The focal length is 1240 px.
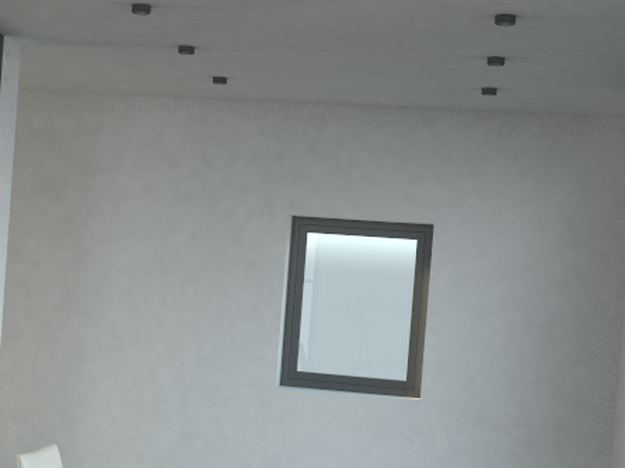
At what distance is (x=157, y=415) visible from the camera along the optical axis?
26.0 ft

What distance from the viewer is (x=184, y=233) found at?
7.95m

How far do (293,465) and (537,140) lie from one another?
2.50 m

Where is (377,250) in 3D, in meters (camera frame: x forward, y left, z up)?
(8.03, -0.41, -0.11)

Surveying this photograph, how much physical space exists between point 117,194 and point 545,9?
12.5 feet

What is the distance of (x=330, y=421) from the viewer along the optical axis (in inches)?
307

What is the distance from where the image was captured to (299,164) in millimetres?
7886

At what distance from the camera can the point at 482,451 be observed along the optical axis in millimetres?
7695

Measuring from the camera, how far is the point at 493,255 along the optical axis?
7737mm

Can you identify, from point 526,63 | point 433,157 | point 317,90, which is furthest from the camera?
point 433,157

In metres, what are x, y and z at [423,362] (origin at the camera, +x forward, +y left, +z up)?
(7.75, -0.68, -0.79)

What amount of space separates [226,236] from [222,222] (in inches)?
3.7

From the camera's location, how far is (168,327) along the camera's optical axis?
7.93 m

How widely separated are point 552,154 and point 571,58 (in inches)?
74.8

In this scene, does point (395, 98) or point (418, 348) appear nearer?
point (395, 98)

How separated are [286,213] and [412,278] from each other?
0.90m

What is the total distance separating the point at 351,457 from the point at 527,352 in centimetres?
126

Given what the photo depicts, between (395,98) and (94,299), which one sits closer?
(395,98)

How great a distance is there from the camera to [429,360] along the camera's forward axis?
305 inches

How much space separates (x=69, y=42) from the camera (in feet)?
20.3

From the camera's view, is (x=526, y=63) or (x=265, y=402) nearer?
(x=526, y=63)

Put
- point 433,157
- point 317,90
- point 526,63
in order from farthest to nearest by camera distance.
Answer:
point 433,157, point 317,90, point 526,63

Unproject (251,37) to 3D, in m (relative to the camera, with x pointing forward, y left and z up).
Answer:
(5.78, 0.28, 0.90)
